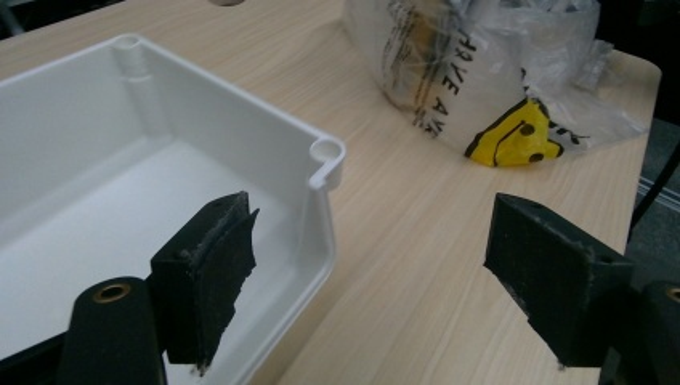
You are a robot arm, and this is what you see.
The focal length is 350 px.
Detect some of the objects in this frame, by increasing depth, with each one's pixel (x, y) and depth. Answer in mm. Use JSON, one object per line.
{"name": "clear plastic bag", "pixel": [501, 82], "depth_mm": 251}
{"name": "white plastic bin", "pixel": [109, 148], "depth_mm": 268}

